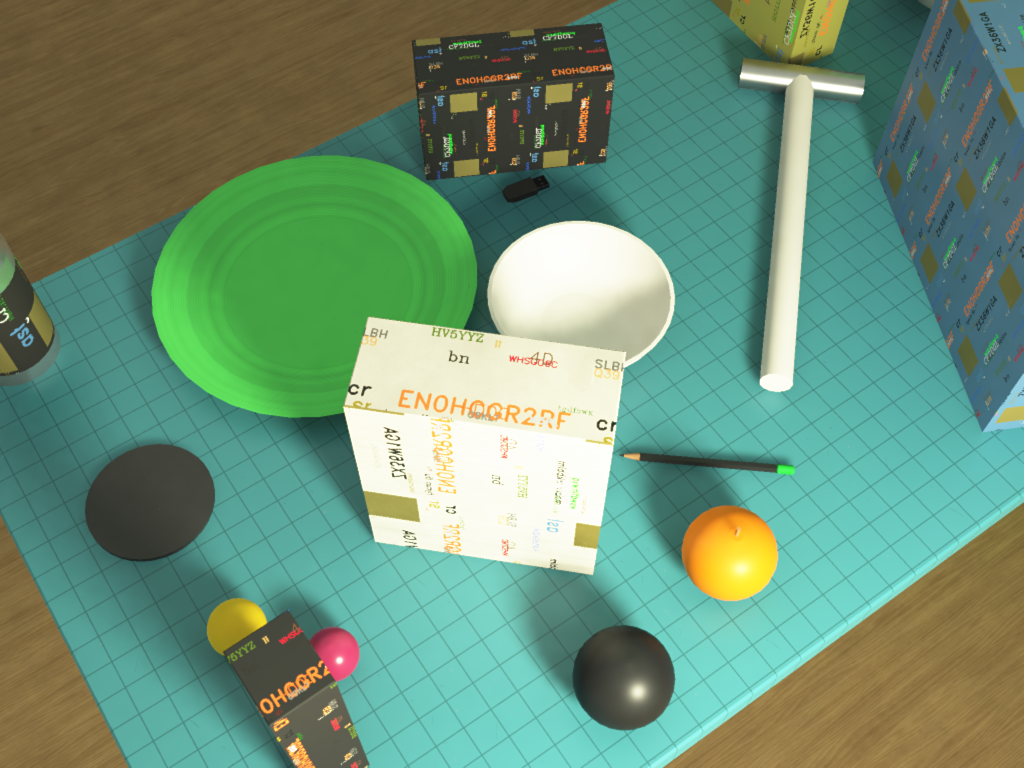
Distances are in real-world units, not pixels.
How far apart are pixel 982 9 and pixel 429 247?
1.493ft

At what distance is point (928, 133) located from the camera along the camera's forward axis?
0.932 meters

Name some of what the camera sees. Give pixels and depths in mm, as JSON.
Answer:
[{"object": "hammer", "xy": [791, 197], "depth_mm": 995}, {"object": "box", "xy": [484, 441], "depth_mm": 700}]

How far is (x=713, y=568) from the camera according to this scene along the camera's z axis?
794 millimetres

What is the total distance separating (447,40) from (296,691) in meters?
0.575

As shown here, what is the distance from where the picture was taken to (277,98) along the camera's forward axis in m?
2.392

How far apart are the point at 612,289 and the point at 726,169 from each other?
0.173 metres

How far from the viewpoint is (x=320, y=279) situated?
0.976 metres

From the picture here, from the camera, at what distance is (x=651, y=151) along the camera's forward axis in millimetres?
1055

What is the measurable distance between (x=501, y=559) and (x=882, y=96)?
22.72 inches

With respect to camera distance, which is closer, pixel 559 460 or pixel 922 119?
pixel 559 460

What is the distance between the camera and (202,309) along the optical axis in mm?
953

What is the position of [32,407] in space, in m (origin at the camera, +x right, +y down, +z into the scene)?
(-0.371, 0.018, 0.916)

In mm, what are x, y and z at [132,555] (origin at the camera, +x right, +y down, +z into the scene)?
(-271, 123, 848)

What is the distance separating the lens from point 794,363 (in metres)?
0.939

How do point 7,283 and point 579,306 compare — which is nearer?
point 7,283

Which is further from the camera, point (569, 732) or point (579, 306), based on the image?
point (579, 306)

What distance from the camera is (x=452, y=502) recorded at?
780 millimetres
